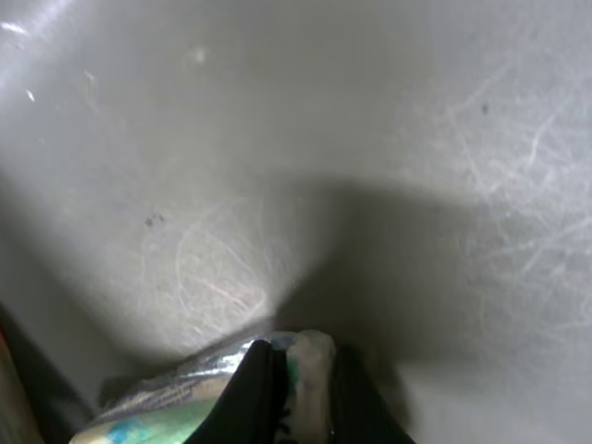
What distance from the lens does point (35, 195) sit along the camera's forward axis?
0.334 ft

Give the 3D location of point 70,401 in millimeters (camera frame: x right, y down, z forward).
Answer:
(-67, 53, 119)

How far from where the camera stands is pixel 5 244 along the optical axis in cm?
10.8

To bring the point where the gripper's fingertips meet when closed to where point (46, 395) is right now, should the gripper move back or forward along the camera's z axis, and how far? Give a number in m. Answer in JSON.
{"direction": "forward", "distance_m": 0.025}

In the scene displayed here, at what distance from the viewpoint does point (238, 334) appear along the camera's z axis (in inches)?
4.02

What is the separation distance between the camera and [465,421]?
0.317 ft

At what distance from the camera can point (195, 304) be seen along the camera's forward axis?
0.10 metres

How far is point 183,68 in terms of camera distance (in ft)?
0.28

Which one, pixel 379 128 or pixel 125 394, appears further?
pixel 125 394

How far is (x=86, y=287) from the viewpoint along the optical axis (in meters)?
0.11

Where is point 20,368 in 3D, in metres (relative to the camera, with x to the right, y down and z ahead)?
(-0.082, 0.043, 0.119)

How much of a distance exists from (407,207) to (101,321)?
0.09 meters

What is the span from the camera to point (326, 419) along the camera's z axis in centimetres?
7.8

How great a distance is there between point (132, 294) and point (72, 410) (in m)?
0.05

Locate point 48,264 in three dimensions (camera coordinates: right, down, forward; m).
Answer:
(-0.066, 0.011, 0.107)

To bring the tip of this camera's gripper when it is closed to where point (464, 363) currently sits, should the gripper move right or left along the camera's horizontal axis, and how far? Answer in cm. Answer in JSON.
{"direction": "right", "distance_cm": 3.9}

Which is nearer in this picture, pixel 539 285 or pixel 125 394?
pixel 539 285

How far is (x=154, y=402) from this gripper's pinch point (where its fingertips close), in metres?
0.04

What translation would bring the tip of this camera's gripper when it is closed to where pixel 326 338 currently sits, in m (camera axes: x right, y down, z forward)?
(0.006, -0.007, -0.002)

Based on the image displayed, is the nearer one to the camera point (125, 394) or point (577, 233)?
point (577, 233)

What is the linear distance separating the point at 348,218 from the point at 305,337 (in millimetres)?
29

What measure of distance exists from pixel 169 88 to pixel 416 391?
9.1 centimetres

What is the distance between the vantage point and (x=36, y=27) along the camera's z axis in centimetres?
8.9

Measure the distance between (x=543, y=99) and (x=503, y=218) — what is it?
0.080ft

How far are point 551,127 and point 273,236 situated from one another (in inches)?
2.42
